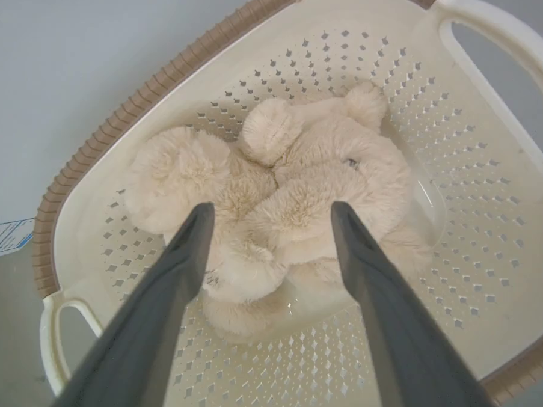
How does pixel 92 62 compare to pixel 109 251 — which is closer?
pixel 92 62

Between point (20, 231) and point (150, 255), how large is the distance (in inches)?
7.18

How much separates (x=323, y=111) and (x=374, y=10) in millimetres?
80

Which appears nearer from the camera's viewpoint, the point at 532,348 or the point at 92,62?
the point at 532,348

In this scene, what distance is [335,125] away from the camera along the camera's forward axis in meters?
0.209

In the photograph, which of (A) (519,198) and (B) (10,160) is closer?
(A) (519,198)

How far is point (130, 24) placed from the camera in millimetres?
183

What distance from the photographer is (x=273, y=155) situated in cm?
21.4

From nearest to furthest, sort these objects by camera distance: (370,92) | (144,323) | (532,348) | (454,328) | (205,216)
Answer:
(144,323) < (205,216) < (532,348) < (454,328) < (370,92)

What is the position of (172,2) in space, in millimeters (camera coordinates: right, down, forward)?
(-66, -133, 187)

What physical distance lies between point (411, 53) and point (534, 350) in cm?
17.1

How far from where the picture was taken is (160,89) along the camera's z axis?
0.172 metres

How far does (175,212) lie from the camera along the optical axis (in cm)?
19.2

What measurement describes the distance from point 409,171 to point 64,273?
25.3cm

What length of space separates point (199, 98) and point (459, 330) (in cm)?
22.2

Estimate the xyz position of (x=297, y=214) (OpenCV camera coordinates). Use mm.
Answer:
(15, 7, 180)

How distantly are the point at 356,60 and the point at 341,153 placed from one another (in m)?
0.070

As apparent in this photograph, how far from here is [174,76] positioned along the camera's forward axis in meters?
0.168

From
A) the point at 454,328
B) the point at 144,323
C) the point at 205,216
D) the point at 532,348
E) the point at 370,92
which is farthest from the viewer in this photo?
the point at 370,92

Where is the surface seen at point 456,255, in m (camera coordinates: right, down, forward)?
(0.146, 0.041, 0.227)

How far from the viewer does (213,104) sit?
19.9cm

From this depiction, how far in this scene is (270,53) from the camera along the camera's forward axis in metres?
0.181

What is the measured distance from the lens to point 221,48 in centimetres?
16.3
